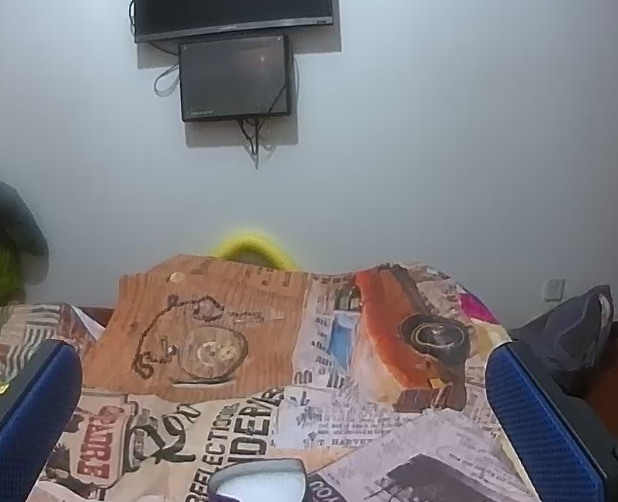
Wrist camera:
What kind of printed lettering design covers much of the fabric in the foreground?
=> The fabric has a newspaper-style print with words and pictures.
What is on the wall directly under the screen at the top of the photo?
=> A dark rectangular box with cables hanging from it is under the screen.
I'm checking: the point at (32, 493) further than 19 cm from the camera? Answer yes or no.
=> yes
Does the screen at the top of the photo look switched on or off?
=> Switched off
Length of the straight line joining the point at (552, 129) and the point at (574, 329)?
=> 74 cm
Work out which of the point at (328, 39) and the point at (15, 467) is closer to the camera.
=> the point at (15, 467)
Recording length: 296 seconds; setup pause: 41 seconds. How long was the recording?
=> 296 seconds
